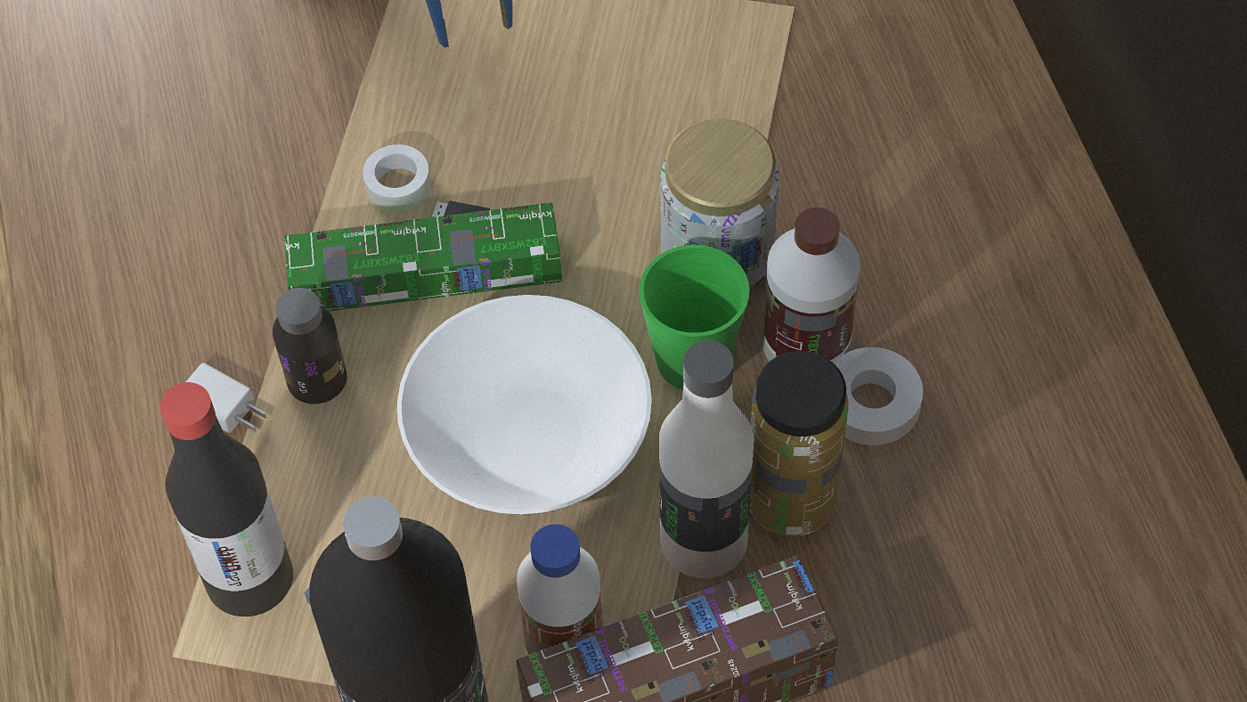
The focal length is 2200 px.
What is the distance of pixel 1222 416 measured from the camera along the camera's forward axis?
5.500 ft

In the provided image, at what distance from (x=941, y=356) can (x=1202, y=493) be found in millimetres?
204

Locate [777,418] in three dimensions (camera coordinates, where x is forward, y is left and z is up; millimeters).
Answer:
(1385, -97, -42)

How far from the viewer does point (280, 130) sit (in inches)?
67.08

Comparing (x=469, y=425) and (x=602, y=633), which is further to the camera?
(x=469, y=425)

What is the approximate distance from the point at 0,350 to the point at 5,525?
210mm

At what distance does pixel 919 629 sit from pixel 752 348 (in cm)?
24.6

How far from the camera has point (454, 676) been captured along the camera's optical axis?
4.174 feet

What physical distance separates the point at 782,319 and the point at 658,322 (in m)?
0.091

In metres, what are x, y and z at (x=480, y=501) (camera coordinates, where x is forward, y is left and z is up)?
(1.495, 0.097, -0.102)

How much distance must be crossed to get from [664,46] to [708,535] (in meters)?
0.470

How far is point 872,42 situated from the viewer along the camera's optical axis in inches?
68.46

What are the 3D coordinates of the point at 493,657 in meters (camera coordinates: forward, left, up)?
(1.464, 0.087, -0.204)

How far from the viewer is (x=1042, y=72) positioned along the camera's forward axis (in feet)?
5.641

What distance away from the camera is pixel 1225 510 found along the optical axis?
151.4 cm

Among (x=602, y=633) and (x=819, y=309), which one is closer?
(x=602, y=633)

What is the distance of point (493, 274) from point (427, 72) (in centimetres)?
21.6

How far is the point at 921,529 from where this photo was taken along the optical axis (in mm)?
1510

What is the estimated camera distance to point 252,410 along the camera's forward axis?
1.558 metres

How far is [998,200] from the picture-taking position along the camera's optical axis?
5.431 ft
